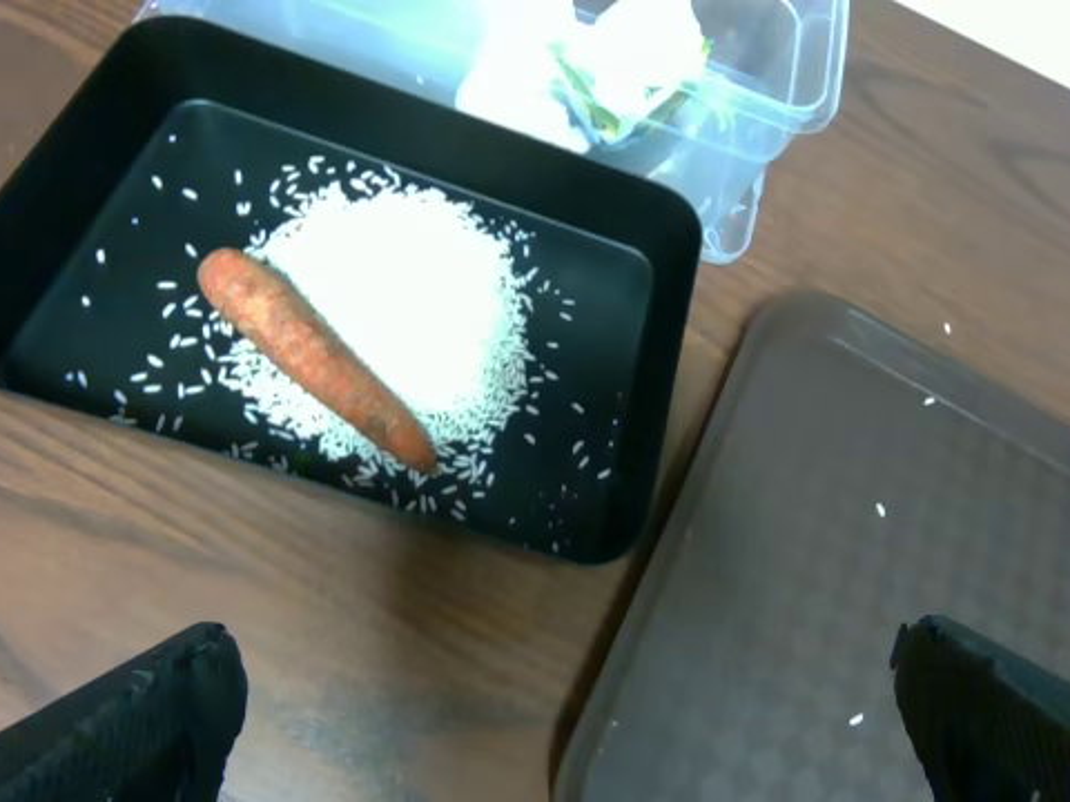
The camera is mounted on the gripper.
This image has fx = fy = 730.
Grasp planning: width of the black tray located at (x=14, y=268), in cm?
18.1 cm
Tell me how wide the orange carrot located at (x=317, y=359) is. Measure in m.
0.025 m
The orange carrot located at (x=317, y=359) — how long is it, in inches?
5.0 in
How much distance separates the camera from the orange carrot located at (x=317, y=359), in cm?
29.4 cm
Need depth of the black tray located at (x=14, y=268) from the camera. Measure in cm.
28.4 cm
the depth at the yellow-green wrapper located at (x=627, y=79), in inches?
12.8 in
